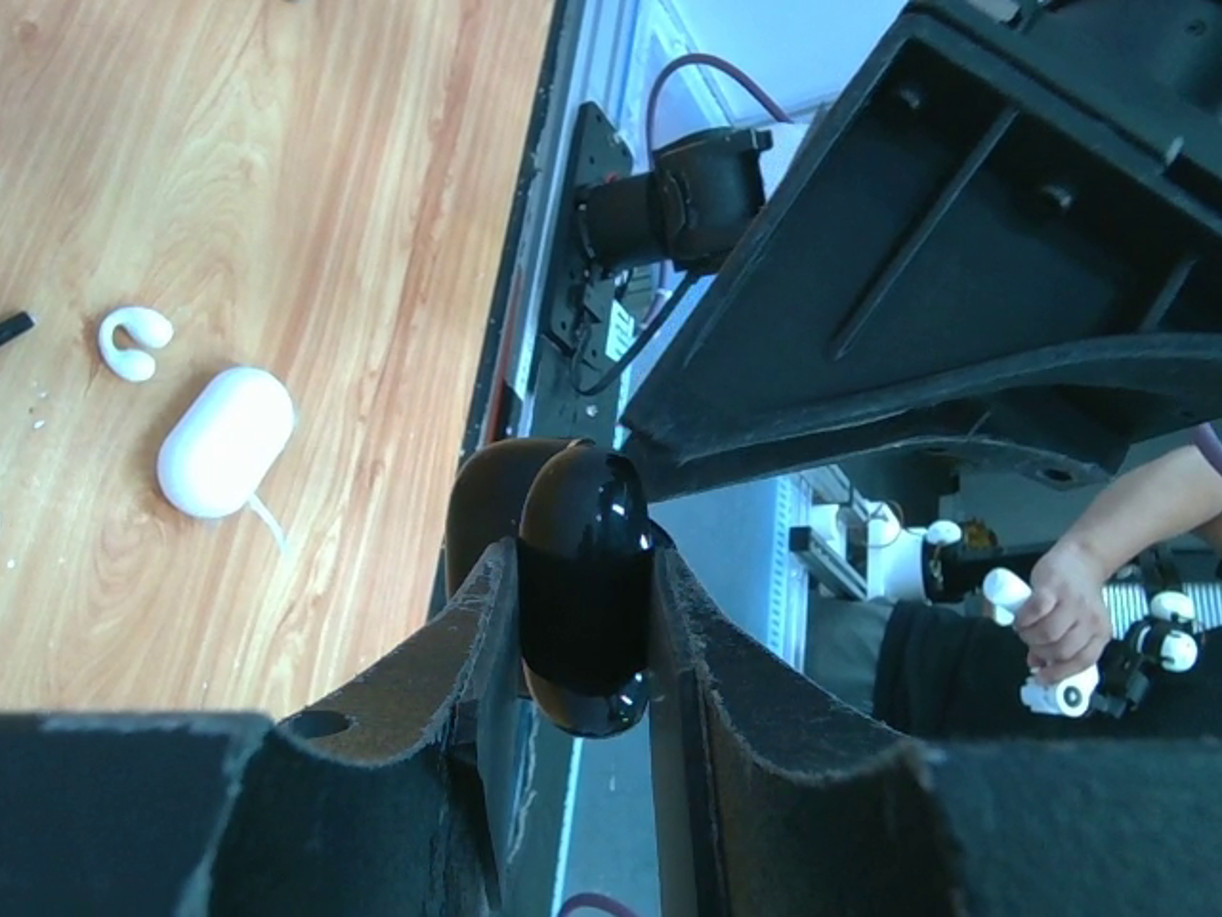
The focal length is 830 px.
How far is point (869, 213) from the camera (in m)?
0.141
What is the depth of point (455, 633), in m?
0.101
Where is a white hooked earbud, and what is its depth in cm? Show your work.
Pixel: (149, 329)
Edge pixels: (115, 372), (148, 307)
Span in pixels = sqrt((148 - 115)^2 + (372 - 307)^2) = 73 px
True span: about 2.7 cm
Distance from the camera = focal length * true span / span in pixels = 830 * 2.7 / 73 = 30.7 cm
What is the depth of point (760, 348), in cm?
14.0
